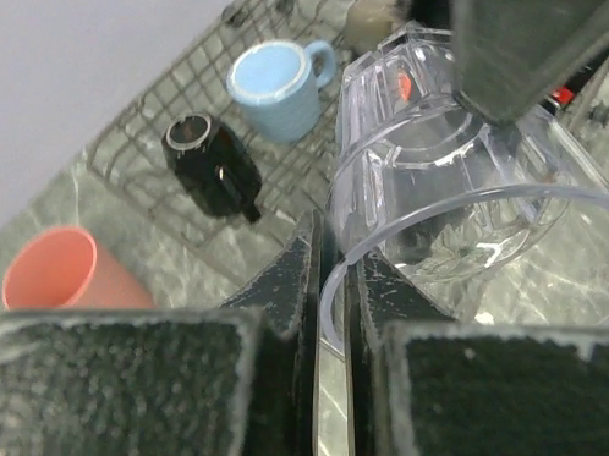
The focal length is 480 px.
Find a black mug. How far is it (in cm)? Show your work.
Location: (210, 161)
Edge pixels: (178, 119), (255, 222)
Apparent size = √((255 − 178)² + (222 − 119)²) = 129 px
Real size ≈ 13.3 cm
Distance = focal length × real size / apparent size = 480 × 13.3 / 129 = 49.5 cm
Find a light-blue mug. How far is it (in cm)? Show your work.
Location: (273, 82)
Edge pixels: (281, 40), (281, 142)
Apparent size = 142 − 40 = 102 px
Real size ≈ 12.2 cm
Distance = focal length × real size / apparent size = 480 × 12.2 / 102 = 57.4 cm
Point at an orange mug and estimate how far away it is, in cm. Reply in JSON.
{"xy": [64, 269], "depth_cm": 46.1}
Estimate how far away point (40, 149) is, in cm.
62.0
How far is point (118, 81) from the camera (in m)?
0.674
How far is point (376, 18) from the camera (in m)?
0.631
